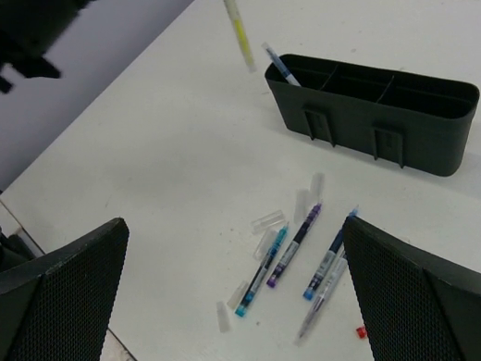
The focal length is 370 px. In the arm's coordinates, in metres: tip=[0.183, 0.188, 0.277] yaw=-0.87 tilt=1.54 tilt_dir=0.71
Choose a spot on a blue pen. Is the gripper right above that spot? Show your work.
Blue pen: pixel (259, 279)
Going straight down, the gripper lands at: (340, 351)
Error right in the picture ≈ -0.076 m
Error up in the picture ≈ 0.081 m
Picture right, in the arm's axes = (cos(yaw), sin(yaw)) = (cos(-0.87), sin(-0.87)) = (0.645, -0.764)
Picture up, in the arm's axes = (-sin(yaw), cos(yaw)) = (0.764, 0.645)
Move = error right × picture right + error up × picture up = -0.076 × (0.645, -0.764) + 0.081 × (0.764, 0.645) = (0.013, 0.110) m
Goal = tip + move = (0.183, 0.188) + (0.013, 0.110) = (0.196, 0.298) m
Length of the move = √(0.013² + 0.110²) = 0.111 m
Lined up (within 0.02 m)? 0.111 ≥ 0.02, so no
